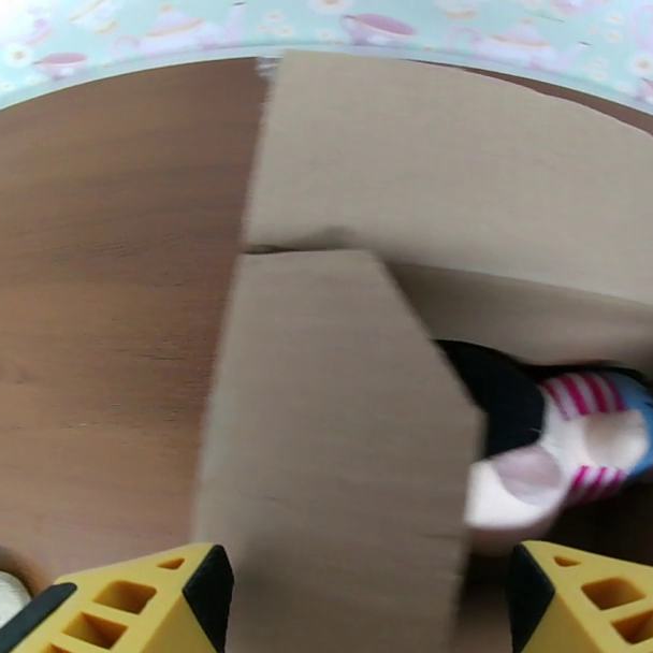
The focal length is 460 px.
- The doll seen at 572,432 closer than 0.06 metres to the fingertips? Reply YES or NO.
- NO
- Based on this wrist cam shot, is the plain brown cardboard express box seen at 542,232 left of where the TCP is now? Reply YES or NO.
- NO
- Tell me how far into the scene the plain brown cardboard express box seen at 542,232 sits, measured from the camera. Give it in meters. Roughly is fine.
- 0.13 metres
- In the eye-in-hand camera, how far vertically is the plain brown cardboard express box seen at 542,232 from the gripper's approach line? Give it in meters. Roughly is fine.
- 0.05 metres up
